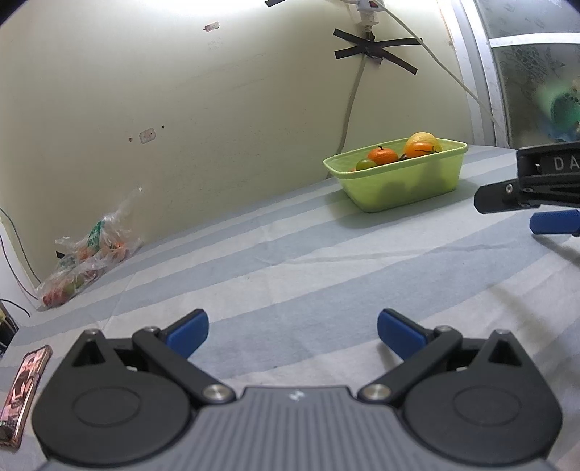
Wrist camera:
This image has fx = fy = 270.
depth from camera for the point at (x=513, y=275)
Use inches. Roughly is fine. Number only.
6
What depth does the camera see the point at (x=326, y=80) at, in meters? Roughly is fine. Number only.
0.46
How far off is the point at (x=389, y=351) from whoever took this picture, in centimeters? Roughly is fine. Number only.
14
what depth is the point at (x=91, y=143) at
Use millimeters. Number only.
421
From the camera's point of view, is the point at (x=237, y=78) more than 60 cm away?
No.
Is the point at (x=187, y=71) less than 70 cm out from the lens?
Yes.
